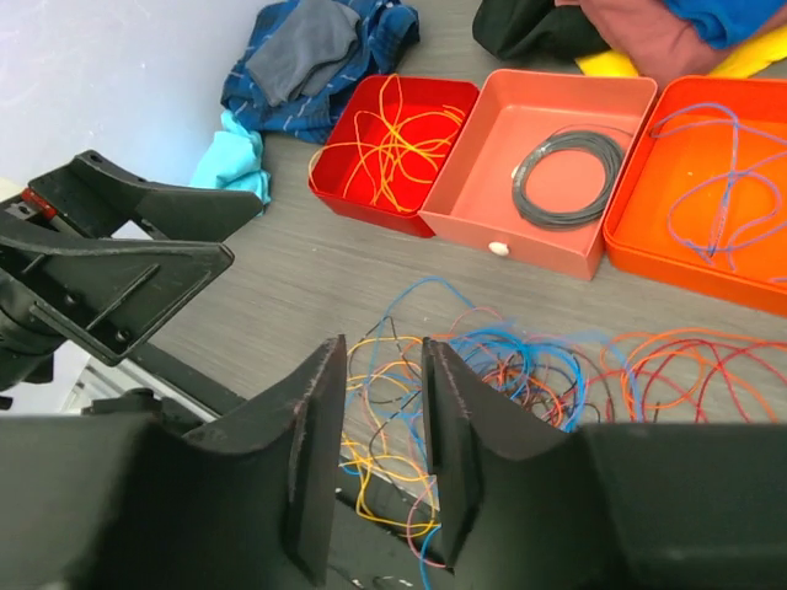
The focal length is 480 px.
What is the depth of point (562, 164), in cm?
53.3
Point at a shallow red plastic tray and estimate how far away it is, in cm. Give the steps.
Position in the image: (340, 181)
Endpoints: (366, 221), (413, 77)
Size in pixels = √((413 − 366)² + (221 − 77)²) = 151 px
Real size ≈ 19.8 cm
Distance from the camera = focal length × real size ÷ size in pixels = 480 × 19.8 ÷ 151 = 62.9 cm
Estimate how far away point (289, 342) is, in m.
0.62
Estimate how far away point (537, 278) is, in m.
0.50
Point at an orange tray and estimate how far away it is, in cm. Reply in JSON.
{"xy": [665, 166], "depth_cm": 48.0}
